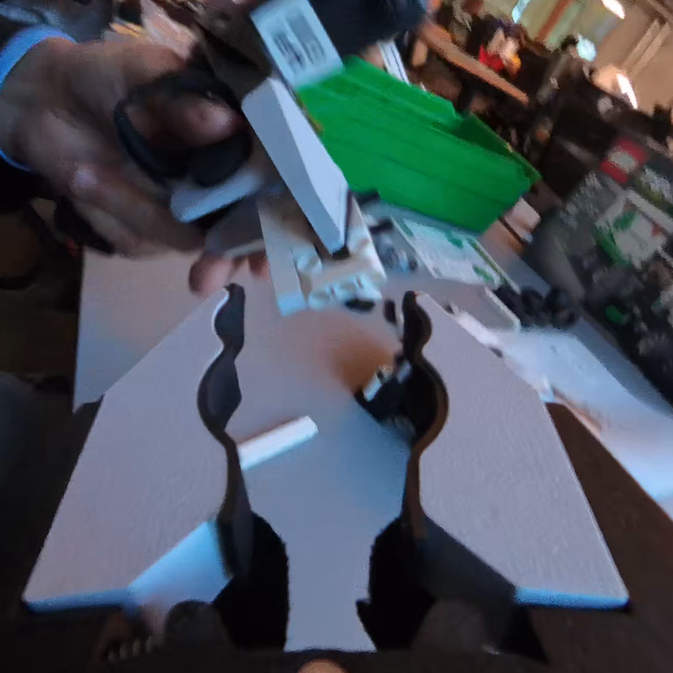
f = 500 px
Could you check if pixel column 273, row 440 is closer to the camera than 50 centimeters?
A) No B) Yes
B
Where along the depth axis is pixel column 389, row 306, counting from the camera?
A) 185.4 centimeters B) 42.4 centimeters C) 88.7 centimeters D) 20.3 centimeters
B
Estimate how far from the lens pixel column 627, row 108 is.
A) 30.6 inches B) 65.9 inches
B
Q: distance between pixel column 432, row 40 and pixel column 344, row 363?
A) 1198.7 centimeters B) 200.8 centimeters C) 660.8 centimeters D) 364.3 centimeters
D
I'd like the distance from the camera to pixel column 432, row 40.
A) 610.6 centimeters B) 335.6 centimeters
B
